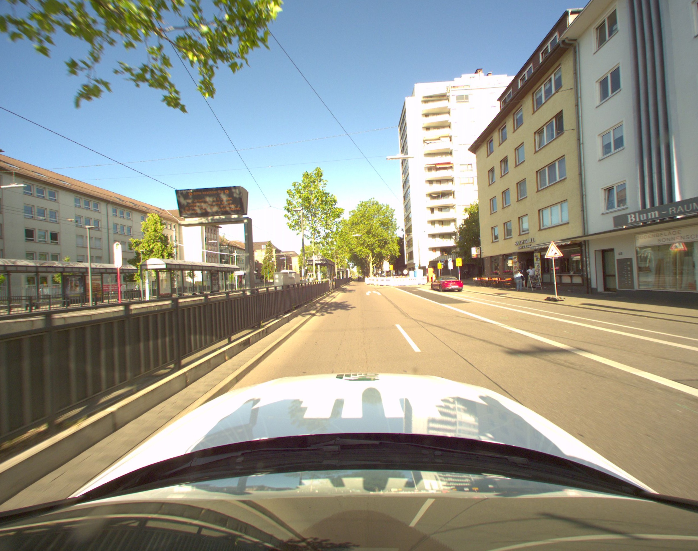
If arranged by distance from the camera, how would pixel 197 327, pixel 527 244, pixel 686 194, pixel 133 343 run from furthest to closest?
pixel 527 244, pixel 686 194, pixel 197 327, pixel 133 343

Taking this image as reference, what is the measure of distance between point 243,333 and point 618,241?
17.1 meters

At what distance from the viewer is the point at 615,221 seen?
11.5 metres

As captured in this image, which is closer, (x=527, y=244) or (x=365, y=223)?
(x=527, y=244)

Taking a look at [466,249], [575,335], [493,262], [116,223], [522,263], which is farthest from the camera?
[116,223]

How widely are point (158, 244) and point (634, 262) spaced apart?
58179 millimetres

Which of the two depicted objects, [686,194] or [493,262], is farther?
[493,262]

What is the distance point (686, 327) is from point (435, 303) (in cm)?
813

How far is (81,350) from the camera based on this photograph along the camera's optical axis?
2.36 metres

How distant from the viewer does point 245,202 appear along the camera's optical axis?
659 cm

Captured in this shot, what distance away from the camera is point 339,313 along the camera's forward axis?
10.6 metres

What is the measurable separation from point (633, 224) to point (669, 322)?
23.6ft

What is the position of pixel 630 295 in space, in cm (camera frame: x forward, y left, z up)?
(1232, -1306, -101)

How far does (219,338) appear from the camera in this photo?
15.1 ft

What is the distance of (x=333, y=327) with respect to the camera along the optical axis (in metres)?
7.79

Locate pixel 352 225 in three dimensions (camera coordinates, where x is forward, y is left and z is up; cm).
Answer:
(6569, 44, 1193)

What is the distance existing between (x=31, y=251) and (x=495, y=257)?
197ft

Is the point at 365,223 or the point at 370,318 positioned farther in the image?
the point at 365,223

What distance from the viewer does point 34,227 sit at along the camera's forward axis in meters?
37.1

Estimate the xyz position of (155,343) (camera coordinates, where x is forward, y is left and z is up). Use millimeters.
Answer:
(3197, 2427, -847)

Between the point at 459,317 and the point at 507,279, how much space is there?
1474 cm

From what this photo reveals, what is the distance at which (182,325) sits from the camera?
3.65 metres

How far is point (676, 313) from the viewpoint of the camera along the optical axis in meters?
8.39
